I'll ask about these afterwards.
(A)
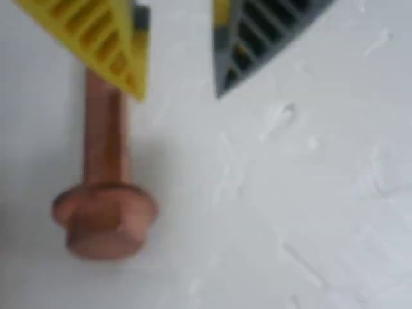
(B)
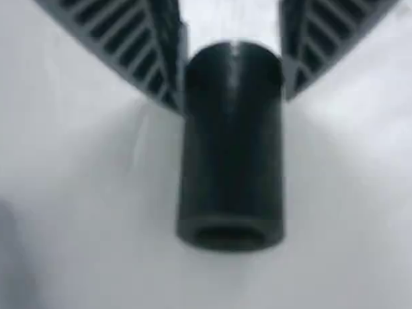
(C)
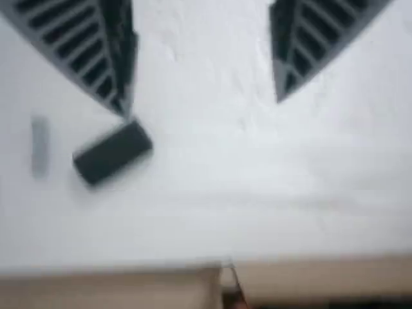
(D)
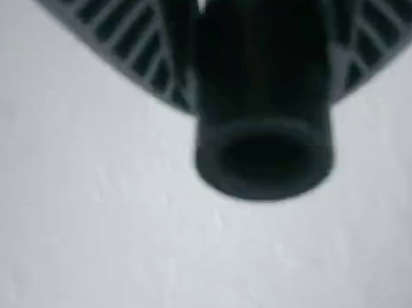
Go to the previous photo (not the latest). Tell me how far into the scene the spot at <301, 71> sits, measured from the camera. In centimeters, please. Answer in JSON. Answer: {"answer_cm": 6}
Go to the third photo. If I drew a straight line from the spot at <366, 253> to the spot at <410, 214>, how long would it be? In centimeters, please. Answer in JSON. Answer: {"answer_cm": 5}
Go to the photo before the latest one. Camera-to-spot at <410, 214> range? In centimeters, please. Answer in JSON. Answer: {"answer_cm": 24}
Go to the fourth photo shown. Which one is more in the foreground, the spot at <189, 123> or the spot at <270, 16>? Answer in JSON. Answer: {"answer": "spot at <270, 16>"}
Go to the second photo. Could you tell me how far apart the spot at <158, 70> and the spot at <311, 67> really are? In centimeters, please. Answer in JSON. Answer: {"answer_cm": 5}
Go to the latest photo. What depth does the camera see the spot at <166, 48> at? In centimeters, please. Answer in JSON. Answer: {"answer_cm": 8}
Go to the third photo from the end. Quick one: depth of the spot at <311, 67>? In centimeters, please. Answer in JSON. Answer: {"answer_cm": 9}
